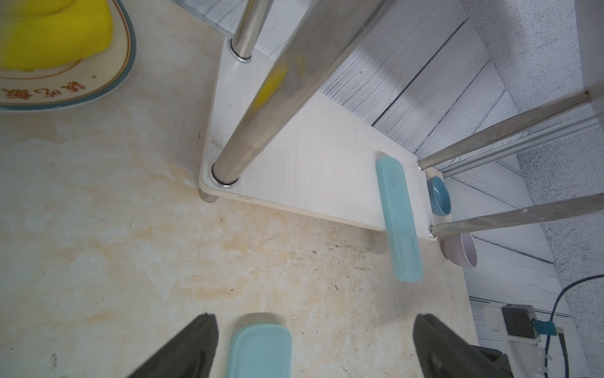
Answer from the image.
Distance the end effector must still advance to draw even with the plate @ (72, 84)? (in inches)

6.3 inches

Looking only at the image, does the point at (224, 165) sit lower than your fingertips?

no

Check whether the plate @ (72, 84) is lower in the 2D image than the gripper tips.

no

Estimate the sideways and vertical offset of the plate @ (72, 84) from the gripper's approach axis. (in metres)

left 0.220 metres, up 0.089 metres

